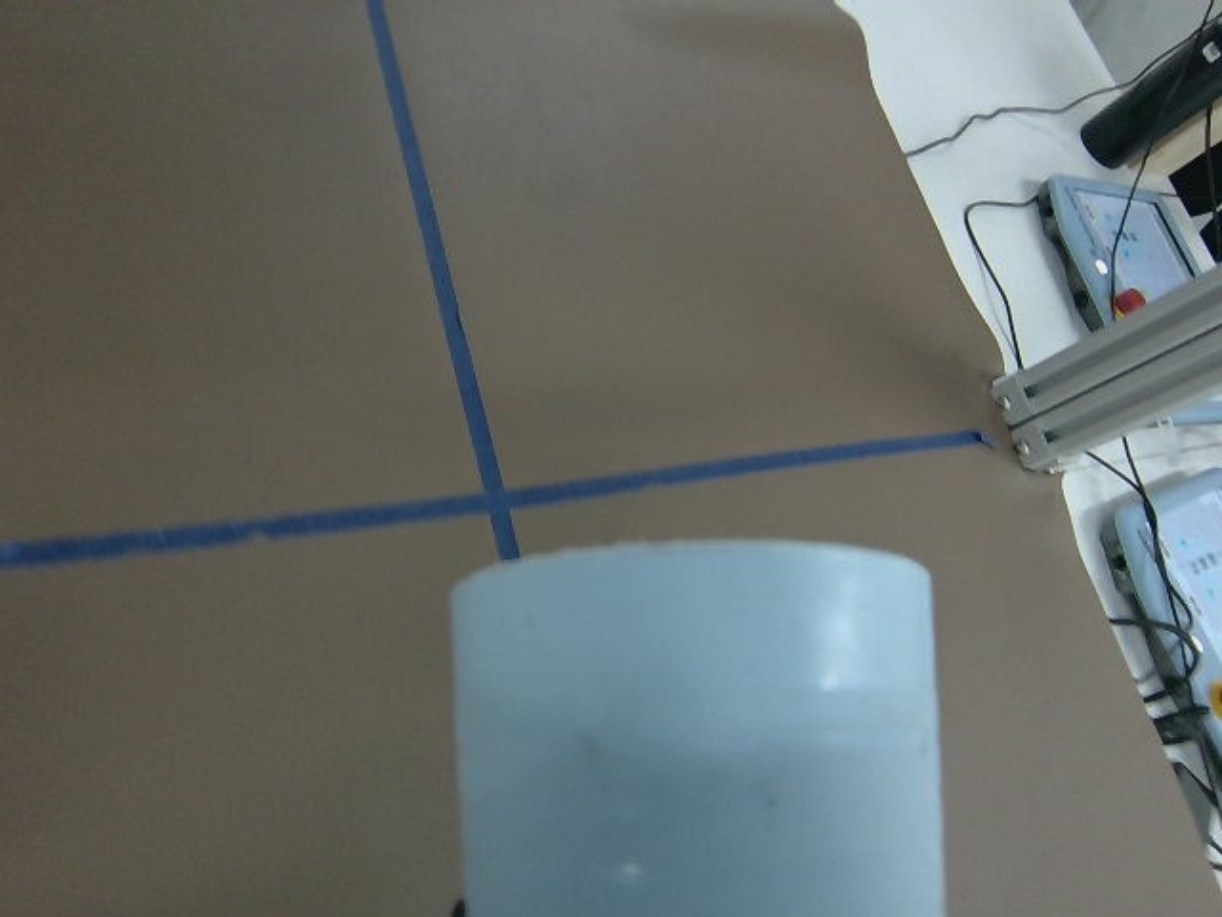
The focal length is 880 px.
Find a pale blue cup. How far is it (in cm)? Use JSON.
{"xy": [697, 721], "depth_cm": 10.7}
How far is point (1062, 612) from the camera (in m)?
0.553
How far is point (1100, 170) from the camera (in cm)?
106.0
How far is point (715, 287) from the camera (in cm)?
52.3
